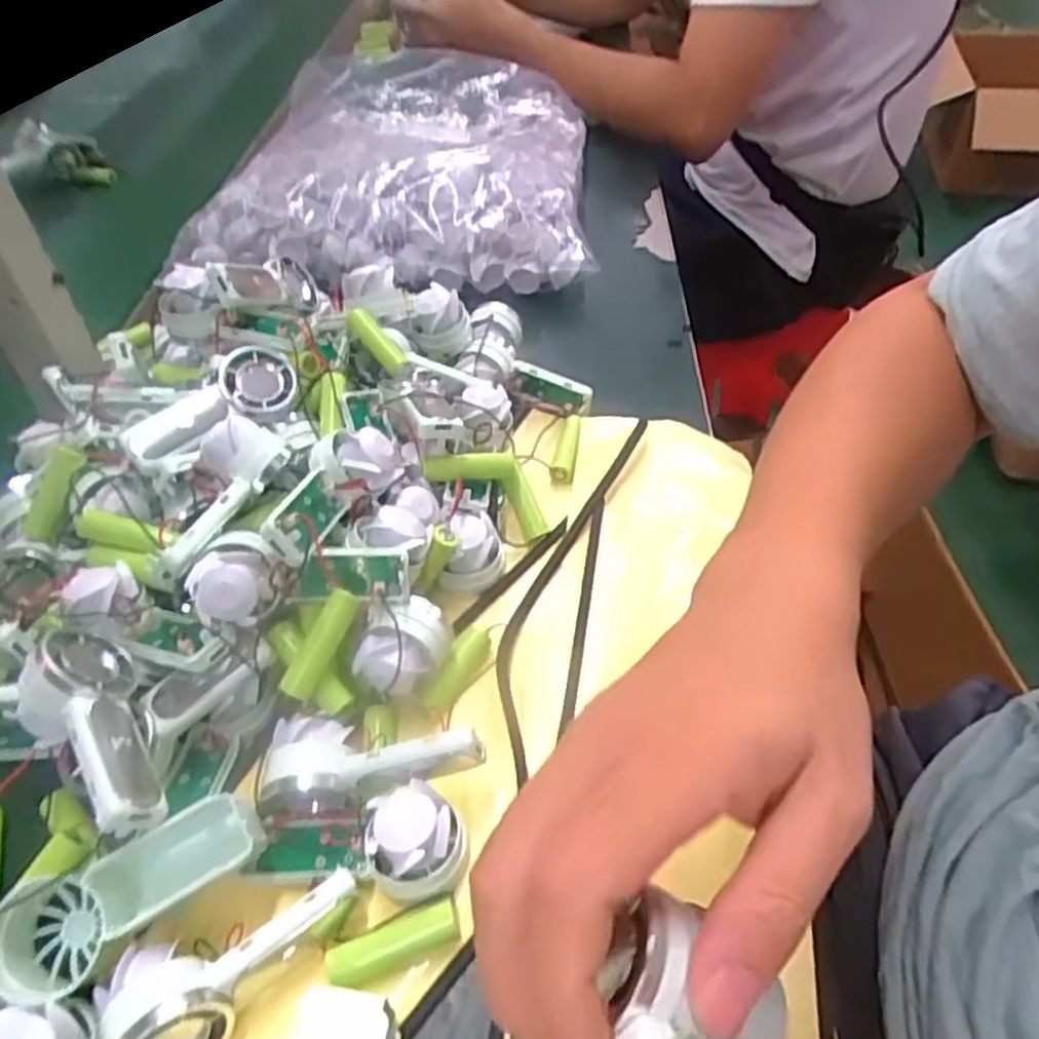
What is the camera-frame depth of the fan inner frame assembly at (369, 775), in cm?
32.3
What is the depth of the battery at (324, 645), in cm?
33.6
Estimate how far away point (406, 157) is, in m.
0.639
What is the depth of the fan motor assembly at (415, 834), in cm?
30.6
